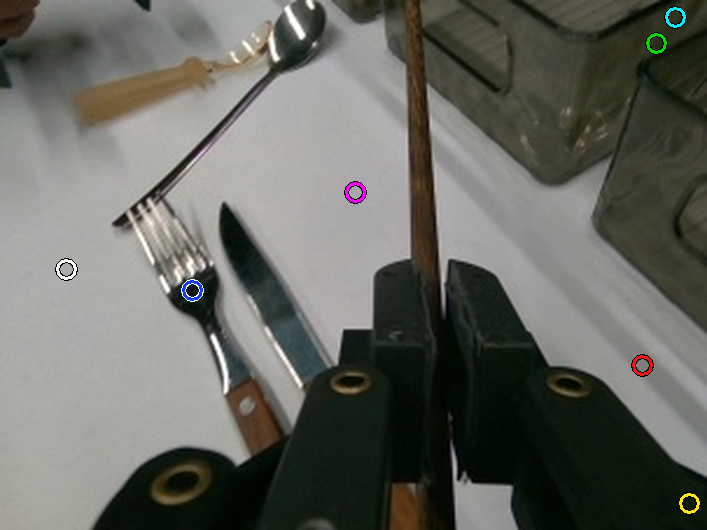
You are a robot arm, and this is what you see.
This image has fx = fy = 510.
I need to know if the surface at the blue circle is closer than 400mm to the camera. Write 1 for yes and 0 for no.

1

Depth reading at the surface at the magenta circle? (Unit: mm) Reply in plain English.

The camera is separated from the surface at the magenta circle by 246mm.

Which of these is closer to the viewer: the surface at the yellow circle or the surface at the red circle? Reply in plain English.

For the surface at the yellow circle versus the surface at the red circle, closer to the camera is the surface at the yellow circle.

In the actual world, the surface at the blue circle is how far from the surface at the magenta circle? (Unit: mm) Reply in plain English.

The vector from the surface at the blue circle to the surface at the magenta circle has a length of 88mm.

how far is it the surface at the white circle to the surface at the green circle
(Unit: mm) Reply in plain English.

The surface at the white circle and the surface at the green circle sit about 276mm from each other.

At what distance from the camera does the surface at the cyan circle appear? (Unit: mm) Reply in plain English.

The distance between the camera and the surface at the cyan circle comes out to 177mm.

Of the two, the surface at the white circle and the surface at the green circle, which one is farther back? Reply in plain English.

In this photo, of the surface at the white circle and the surface at the green circle, the more distant one is the surface at the white circle.

